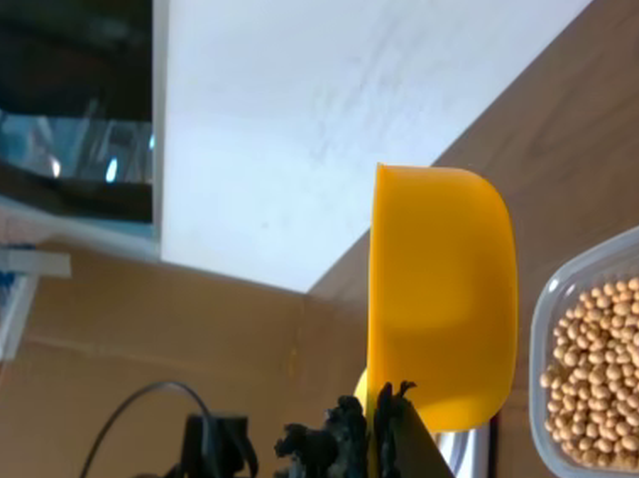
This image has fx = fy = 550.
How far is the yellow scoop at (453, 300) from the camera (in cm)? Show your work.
Physical size ≈ 3.0 cm
Opposite edges: (369, 293), (515, 306)
Size in pixels = sqrt((515 - 369)^2 + (306 - 293)^2) = 147 px
Depth = focal length * physical size / size in pixels = 550 * 3.0 / 147 = 11.2 cm
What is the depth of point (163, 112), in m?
0.711
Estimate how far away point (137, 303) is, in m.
1.214
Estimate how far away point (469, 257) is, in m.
0.111
